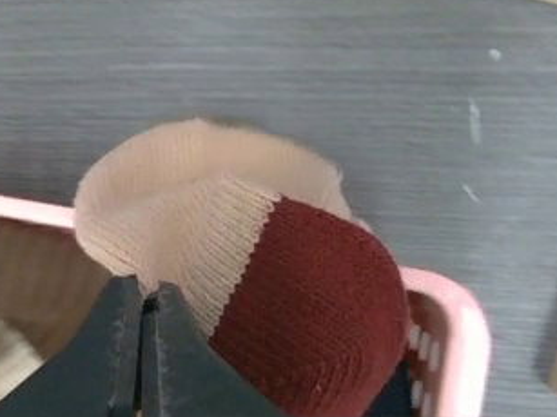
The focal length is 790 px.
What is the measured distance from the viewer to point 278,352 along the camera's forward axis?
149 mm

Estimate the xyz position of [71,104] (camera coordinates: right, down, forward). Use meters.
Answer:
(-0.083, -0.042, 0.306)

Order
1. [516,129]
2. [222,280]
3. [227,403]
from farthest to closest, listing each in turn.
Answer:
[516,129] → [222,280] → [227,403]

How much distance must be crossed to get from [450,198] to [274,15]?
0.094 meters

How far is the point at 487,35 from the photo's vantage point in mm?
297

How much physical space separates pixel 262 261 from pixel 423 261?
0.498 ft

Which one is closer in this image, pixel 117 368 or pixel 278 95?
pixel 117 368

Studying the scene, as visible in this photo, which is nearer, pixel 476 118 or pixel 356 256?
pixel 356 256

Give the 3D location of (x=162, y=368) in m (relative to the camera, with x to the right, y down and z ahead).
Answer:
(-0.014, 0.020, 0.095)

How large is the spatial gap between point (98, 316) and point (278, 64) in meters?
0.199

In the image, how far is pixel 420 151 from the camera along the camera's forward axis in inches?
11.74

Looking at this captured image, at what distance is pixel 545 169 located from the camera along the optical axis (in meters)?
0.296

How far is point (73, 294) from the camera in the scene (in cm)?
22.6

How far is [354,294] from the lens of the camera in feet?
0.520

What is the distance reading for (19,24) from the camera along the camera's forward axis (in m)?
0.306

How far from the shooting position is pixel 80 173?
0.305 m

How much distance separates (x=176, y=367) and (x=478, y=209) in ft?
0.715

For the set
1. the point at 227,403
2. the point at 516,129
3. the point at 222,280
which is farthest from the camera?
the point at 516,129

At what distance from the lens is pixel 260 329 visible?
15.0cm

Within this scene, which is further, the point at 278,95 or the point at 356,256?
the point at 278,95

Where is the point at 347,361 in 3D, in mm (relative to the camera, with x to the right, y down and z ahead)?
(12, 29, 153)
